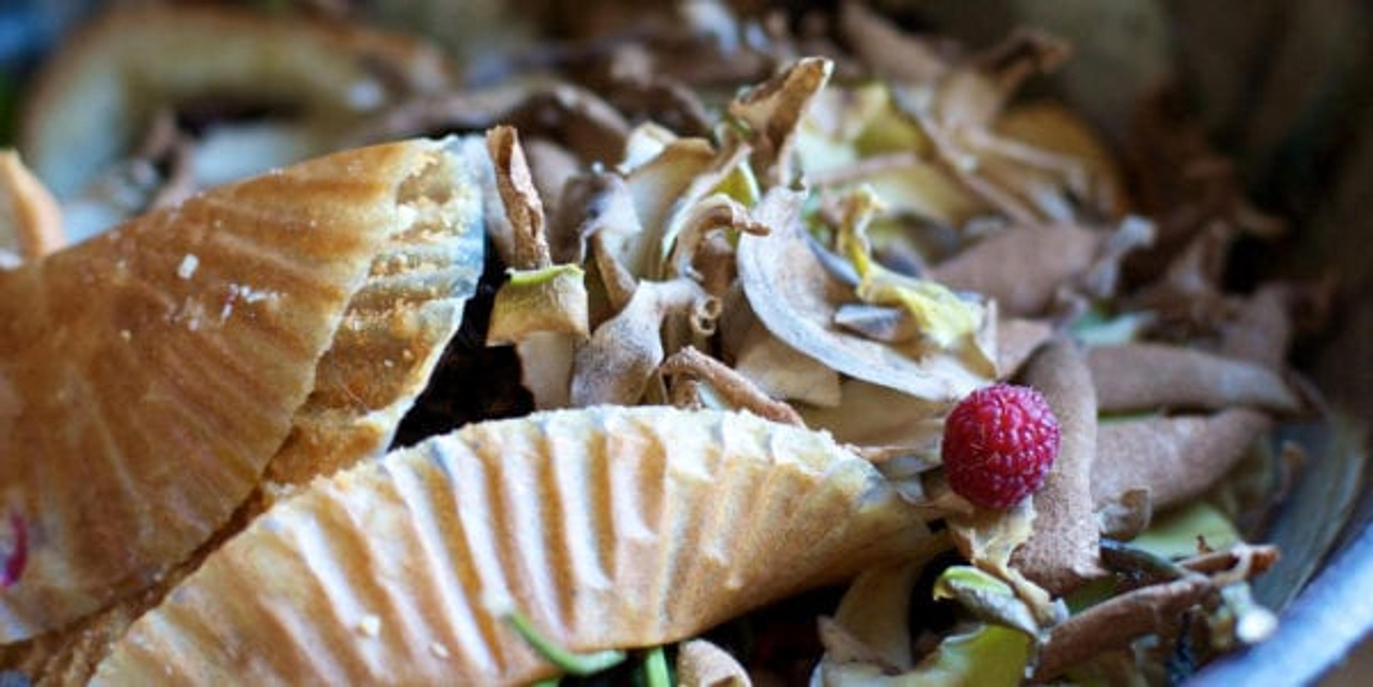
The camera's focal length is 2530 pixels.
From this vantage point, how far off is the curled peel at 817,308, in cm? approximately 39.2 cm
what is distance of the red raspberry at 1000,446 to the camera
Measure in cm. approximately 35.4 cm
How wide does the red raspberry at 1000,446 measure, in cm? approximately 1.8 cm
From this vantage point, how far off is the green leaf fragment at 560,653, in cm? approximately 34.4 cm
need distance the green leaf fragment at 560,653 to the curled peel at 817,308
Measure in cm. approximately 7.7 cm
